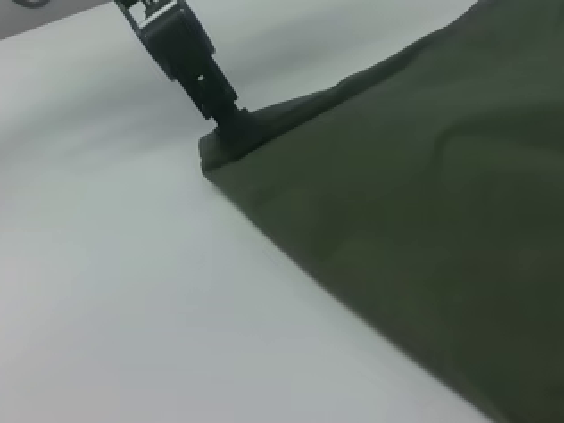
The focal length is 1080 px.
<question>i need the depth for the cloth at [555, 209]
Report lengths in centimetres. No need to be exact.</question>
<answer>42 centimetres</answer>
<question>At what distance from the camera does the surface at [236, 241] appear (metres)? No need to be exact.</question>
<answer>0.46 metres</answer>
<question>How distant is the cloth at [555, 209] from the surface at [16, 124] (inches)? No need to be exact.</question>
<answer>13 inches</answer>
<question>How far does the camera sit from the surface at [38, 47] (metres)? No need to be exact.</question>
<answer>0.74 metres</answer>
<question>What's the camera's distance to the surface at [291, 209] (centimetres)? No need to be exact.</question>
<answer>46 centimetres</answer>
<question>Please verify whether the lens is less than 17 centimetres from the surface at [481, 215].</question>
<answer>no</answer>
